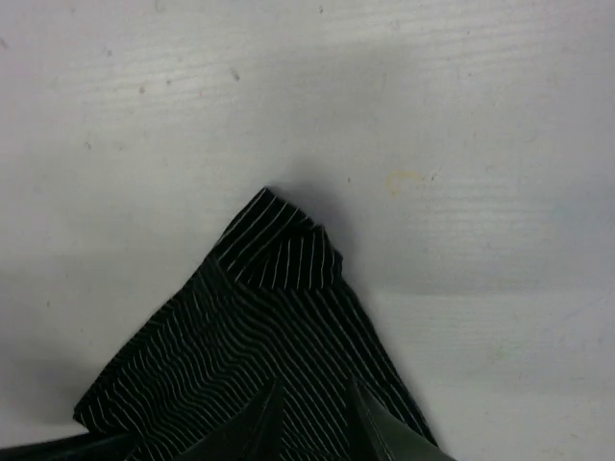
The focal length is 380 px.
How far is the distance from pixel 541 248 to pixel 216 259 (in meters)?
0.17

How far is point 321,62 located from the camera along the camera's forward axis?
0.16 metres

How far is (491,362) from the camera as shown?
0.775 ft

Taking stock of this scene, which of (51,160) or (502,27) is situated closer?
(502,27)

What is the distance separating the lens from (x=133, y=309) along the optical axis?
25.1cm

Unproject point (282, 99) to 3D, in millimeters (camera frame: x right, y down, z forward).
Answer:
(-15, -60, 165)

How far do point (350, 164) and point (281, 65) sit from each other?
0.05 m

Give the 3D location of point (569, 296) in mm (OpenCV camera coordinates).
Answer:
(137, 32, 201)

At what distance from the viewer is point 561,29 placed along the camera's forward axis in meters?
0.14

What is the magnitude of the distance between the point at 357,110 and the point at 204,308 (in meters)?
0.15

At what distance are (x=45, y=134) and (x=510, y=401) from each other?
1.055ft

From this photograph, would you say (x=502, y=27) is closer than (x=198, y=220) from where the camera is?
Yes

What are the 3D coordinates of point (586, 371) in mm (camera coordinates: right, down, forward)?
(167, 83, 230)

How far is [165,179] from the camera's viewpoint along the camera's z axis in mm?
192

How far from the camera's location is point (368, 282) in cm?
21.3

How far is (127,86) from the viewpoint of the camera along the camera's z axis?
169 millimetres

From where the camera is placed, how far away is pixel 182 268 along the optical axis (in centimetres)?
22.5

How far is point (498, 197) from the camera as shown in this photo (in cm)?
17.6

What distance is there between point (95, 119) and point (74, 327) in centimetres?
16.8

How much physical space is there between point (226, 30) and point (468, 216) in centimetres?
13.7

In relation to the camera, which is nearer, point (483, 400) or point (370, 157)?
point (370, 157)
